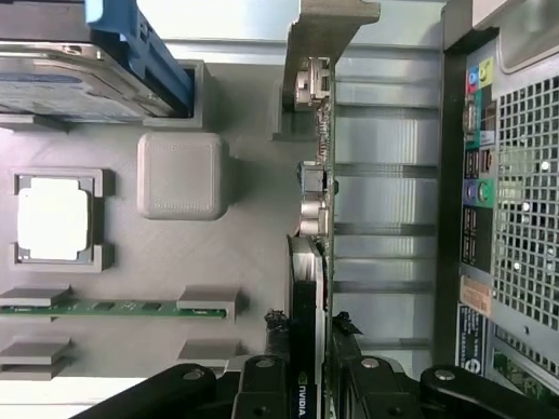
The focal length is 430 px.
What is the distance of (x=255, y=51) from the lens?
28.1cm

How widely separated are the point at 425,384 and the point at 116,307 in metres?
0.221

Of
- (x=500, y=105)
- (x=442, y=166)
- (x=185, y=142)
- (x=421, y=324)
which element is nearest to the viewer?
(x=185, y=142)

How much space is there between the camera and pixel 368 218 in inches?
11.39

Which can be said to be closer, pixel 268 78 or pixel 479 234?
pixel 479 234

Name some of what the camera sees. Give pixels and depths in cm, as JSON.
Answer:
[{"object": "grey holder", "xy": [184, 249], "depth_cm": 28.3}]

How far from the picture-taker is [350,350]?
0.123m

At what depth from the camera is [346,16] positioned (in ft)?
0.376

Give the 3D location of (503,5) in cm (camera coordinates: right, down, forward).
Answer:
(10.8, -9.8, 19.9)

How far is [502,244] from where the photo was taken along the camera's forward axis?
0.737 ft

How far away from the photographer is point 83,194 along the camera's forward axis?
26.4 centimetres

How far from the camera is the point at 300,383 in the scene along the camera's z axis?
0.137 meters

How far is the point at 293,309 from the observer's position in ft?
0.453

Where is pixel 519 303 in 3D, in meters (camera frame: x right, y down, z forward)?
(0.120, 0.047, 0.209)

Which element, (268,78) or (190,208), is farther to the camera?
(268,78)

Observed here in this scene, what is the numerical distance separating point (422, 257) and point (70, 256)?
229 millimetres

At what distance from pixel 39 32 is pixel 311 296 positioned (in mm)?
116

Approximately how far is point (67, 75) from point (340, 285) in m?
0.208
